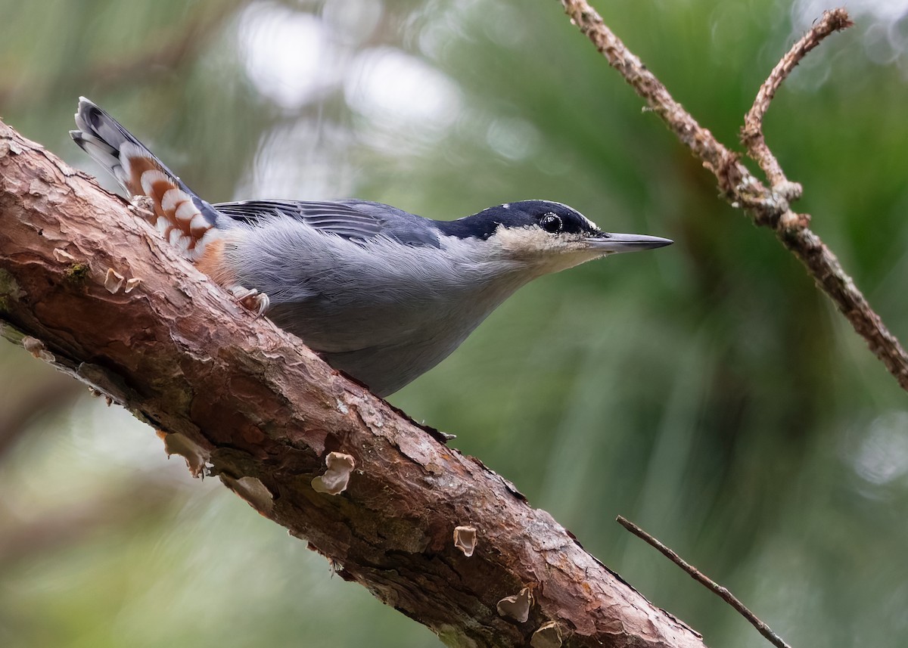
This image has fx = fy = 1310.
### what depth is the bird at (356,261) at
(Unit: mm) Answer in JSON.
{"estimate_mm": 258}

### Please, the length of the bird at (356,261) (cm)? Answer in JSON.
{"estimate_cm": 12.3}

